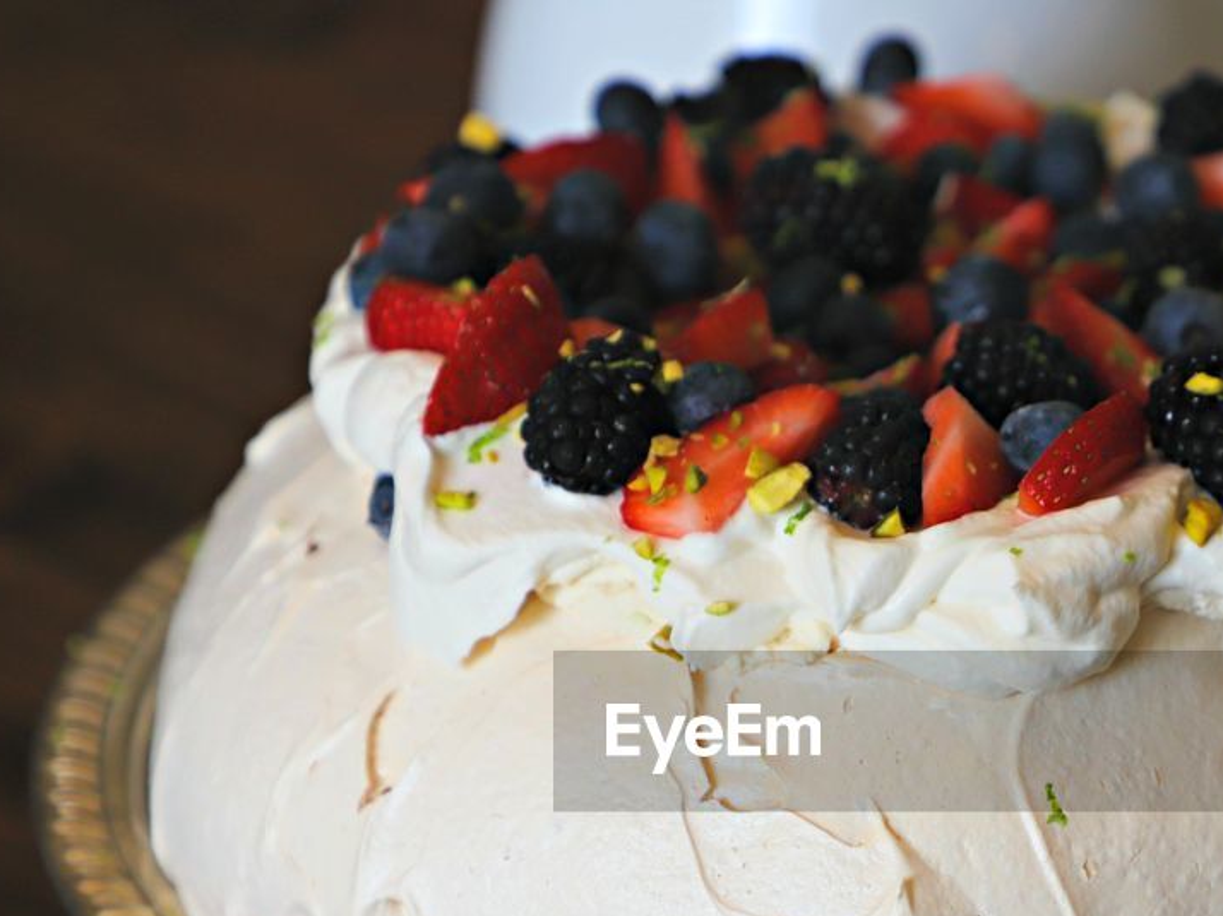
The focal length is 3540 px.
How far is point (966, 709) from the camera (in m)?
0.526
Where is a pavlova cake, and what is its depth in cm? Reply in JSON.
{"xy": [985, 500], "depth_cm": 53.4}
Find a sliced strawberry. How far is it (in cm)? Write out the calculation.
Pixel: (727, 461)
Edge pixels: (629, 528), (833, 391)
Apparent size = sqrt((833 - 629)^2 + (528 - 391)^2) = 246 px
Actual size ≈ 3.7 cm
Distance from the camera = focal length * actual size / apparent size = 3540 * 3.7 / 246 = 53.2 cm
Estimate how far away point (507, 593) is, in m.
0.535
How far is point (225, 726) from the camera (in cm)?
57.4
